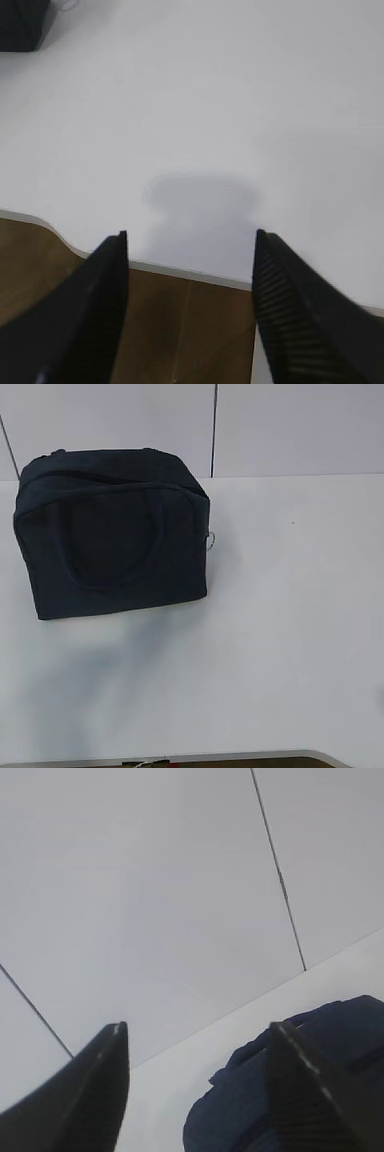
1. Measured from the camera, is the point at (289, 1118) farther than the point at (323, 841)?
no
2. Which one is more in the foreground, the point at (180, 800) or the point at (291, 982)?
the point at (180, 800)
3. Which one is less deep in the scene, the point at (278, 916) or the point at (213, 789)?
the point at (213, 789)
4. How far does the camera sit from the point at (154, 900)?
46.8 cm
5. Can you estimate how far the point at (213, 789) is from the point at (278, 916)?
19.1 cm
